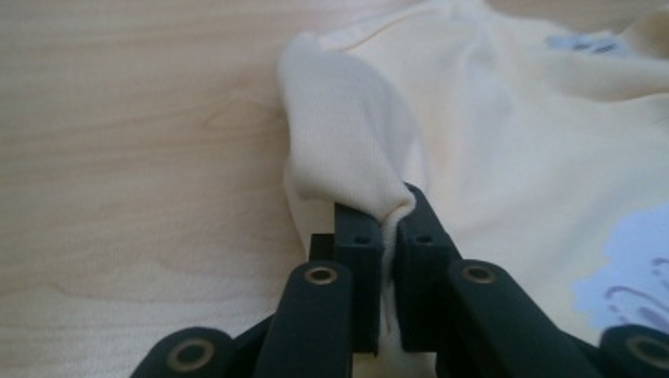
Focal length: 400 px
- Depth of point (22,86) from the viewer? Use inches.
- 5.9 in from the camera.
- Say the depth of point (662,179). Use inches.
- About 7.0 in.
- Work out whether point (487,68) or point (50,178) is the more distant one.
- Point (487,68) is further away.
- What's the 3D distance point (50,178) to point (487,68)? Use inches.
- Approximately 7.6 in.
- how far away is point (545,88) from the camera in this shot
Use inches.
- The camera is 7.9 in from point (545,88).
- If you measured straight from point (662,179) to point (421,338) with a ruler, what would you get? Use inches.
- Estimated: 6.6 in.
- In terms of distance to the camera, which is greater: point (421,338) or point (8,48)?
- Point (8,48) lies farther out.
